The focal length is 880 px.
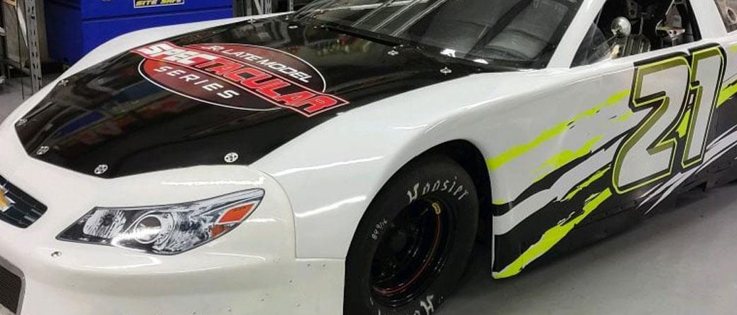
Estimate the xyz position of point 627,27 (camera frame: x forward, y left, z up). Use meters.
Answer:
(3.28, -0.98, 0.49)

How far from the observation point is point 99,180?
2.41m

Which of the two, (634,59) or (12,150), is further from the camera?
(634,59)

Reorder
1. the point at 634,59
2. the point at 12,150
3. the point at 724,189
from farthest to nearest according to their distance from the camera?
the point at 724,189
the point at 634,59
the point at 12,150

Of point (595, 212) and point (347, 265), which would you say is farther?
point (595, 212)

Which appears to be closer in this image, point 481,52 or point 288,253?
point 288,253

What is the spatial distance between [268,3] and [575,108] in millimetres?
3994

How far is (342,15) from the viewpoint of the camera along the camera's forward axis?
3651 mm

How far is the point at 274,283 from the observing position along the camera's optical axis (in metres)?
2.35

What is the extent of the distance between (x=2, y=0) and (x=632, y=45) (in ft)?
14.0

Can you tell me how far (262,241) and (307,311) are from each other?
25 centimetres

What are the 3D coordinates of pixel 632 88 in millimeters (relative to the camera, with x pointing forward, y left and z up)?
(3207, -971, 255)

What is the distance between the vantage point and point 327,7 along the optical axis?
12.5 ft

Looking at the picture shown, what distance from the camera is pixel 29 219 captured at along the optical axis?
2.39 metres

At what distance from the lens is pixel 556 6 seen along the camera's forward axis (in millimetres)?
3252

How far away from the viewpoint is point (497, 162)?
2.81 meters

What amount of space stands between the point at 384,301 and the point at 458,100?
26.6 inches

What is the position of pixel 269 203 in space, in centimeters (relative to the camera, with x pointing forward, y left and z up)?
(234, 26, -12)

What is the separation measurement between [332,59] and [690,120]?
1516 mm

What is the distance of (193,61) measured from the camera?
3.09 m

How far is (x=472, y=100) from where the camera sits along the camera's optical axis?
109 inches

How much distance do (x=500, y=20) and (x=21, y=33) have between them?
4.10m

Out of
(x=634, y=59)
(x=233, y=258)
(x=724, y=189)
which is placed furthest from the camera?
(x=724, y=189)
